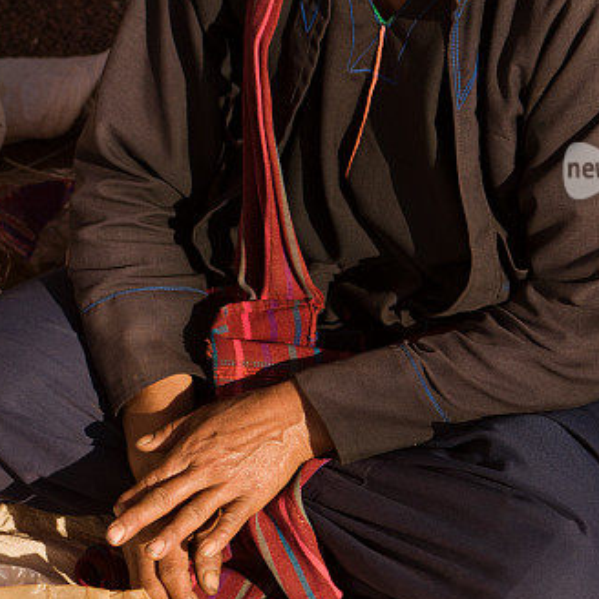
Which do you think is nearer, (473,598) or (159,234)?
(473,598)

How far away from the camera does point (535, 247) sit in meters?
1.87

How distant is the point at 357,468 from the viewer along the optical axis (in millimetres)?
1955

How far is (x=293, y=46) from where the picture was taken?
77.1 inches

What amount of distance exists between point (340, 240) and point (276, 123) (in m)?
0.19

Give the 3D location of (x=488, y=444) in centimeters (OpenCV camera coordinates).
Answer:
(24, 19, 191)

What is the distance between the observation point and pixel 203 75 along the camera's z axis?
2.07m

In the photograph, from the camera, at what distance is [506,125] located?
184 centimetres

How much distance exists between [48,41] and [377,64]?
134 centimetres

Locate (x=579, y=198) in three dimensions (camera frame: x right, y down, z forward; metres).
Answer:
(0.34, -0.13, 1.80)

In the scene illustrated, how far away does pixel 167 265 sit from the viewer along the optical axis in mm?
2134

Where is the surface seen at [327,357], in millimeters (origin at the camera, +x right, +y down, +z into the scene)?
(39, 80, 2068)

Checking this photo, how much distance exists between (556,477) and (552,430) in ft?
0.26

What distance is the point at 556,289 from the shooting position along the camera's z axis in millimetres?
1856

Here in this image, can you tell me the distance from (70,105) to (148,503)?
127cm

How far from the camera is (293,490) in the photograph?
1.93 metres

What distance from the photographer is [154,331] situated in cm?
206

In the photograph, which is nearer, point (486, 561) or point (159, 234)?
point (486, 561)

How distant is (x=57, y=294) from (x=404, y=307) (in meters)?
0.54

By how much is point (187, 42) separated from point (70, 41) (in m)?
1.09
